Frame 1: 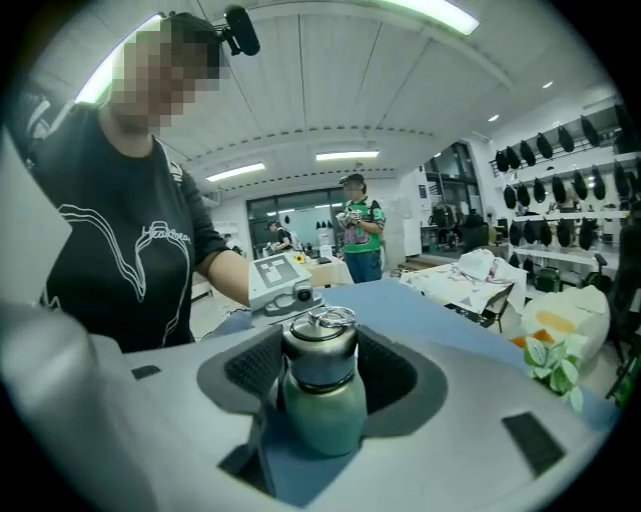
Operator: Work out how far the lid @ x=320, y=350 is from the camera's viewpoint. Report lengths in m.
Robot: 0.08 m
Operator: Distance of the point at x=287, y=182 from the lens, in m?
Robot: 4.01 m
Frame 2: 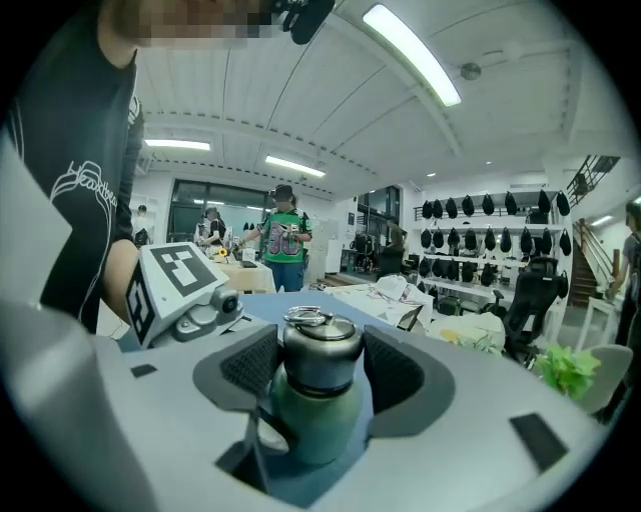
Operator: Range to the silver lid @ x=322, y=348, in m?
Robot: 0.07 m
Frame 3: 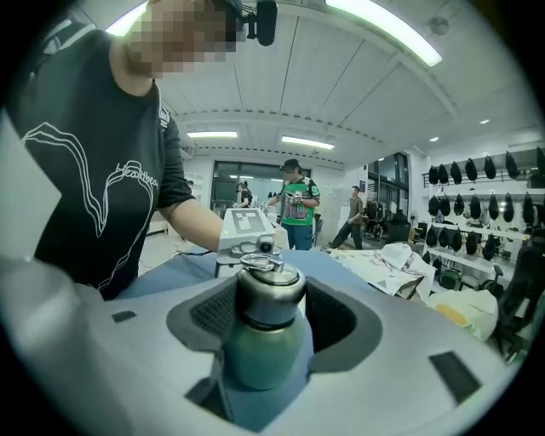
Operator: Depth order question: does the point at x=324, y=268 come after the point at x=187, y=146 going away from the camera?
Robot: nope
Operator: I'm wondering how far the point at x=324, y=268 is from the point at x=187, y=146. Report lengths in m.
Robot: 5.04 m
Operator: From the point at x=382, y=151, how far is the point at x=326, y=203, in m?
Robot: 2.13 m
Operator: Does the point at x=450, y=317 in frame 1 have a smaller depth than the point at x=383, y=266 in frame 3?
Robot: yep
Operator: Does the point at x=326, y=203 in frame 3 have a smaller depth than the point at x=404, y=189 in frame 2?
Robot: yep
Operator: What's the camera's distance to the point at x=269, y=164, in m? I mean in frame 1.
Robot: 2.99 m
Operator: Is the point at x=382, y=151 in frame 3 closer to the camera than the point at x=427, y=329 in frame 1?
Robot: nope
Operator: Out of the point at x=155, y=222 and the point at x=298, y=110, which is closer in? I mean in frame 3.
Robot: the point at x=298, y=110
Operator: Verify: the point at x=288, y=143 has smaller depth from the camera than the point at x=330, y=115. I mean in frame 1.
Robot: nope
